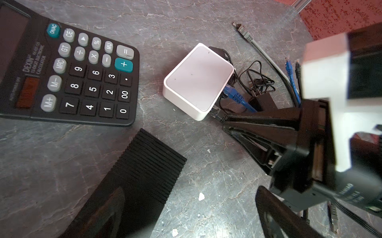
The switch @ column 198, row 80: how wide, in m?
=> 0.070 m
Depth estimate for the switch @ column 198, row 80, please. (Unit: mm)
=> 185 mm
